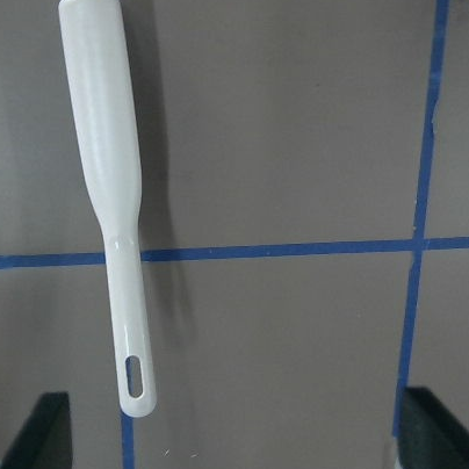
left or right to line up w/ the white brush handle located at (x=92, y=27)?
=> left
Along the tool's pointing axis, how far past the tip is the white brush handle in cm?
=> about 18.4 cm
Is it an upward or downward move in the gripper's image to point at the white brush handle?
=> up
